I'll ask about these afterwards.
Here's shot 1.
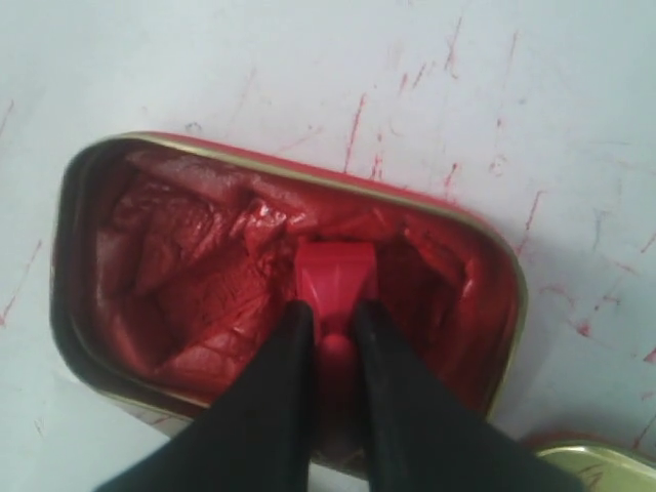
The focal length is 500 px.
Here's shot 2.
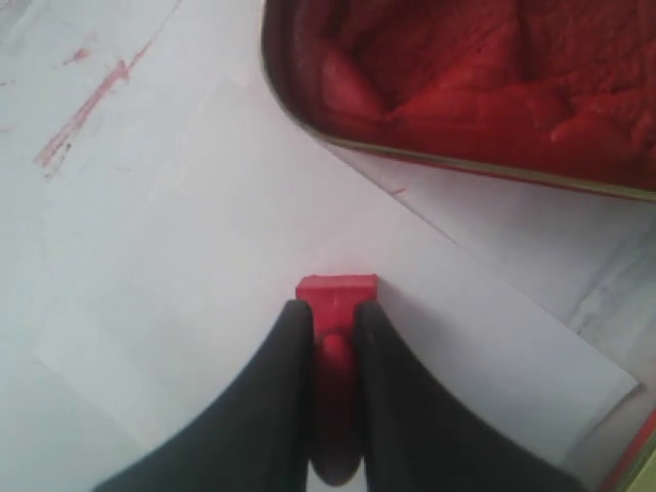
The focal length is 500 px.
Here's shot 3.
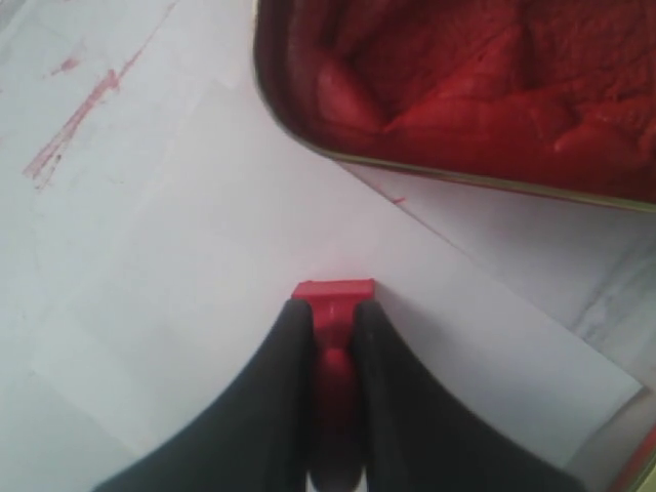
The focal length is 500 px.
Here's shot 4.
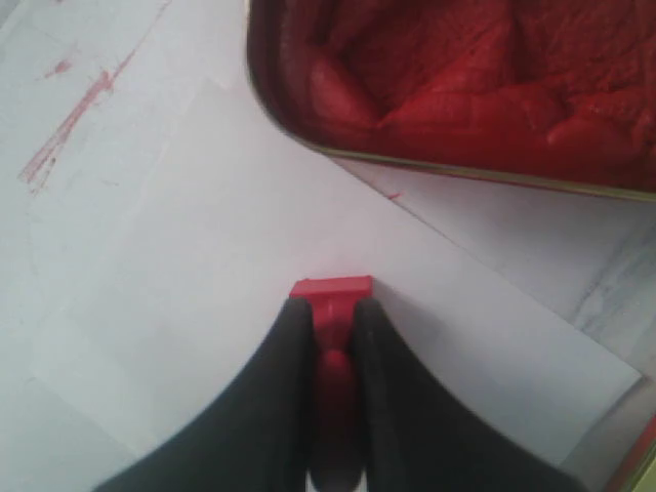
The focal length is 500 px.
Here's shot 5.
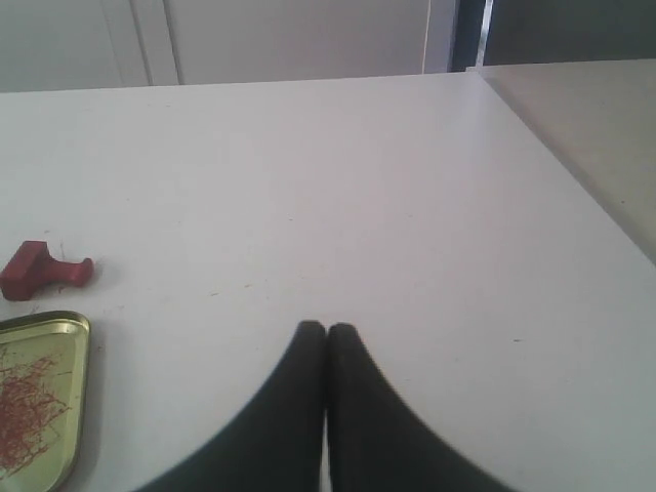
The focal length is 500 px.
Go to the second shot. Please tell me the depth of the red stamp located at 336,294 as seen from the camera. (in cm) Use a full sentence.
The range from the camera to the red stamp located at 336,294 is 11.8 centimetres.
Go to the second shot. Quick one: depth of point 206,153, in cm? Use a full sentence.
The z-distance from the camera to point 206,153 is 14.0 centimetres.
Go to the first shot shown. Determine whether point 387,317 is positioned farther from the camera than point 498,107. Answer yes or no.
No.
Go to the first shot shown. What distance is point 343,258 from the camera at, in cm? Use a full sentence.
The camera sees point 343,258 at a depth of 12.1 centimetres.
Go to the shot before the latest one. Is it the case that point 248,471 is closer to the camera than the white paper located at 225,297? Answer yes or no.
Yes.
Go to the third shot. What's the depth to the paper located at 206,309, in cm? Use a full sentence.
The paper located at 206,309 appears at a camera distance of 13.2 centimetres.
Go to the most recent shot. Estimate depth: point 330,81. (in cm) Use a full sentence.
The estimated depth of point 330,81 from the camera is 72.8 centimetres.
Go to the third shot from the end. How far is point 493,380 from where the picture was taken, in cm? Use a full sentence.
From the lens, point 493,380 is about 12.8 centimetres away.
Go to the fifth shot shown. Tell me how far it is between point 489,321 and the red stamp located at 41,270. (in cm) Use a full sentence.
Going straight from point 489,321 to the red stamp located at 41,270 covers 32.9 centimetres.
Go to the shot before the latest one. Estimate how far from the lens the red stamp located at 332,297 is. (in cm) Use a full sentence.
The photo places the red stamp located at 332,297 at a depth of 11.6 centimetres.
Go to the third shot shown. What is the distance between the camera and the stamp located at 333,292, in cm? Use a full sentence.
The stamp located at 333,292 has a depth from the camera of 11.8 centimetres.
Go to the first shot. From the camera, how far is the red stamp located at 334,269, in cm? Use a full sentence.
The red stamp located at 334,269 sits 11.8 centimetres from the camera.
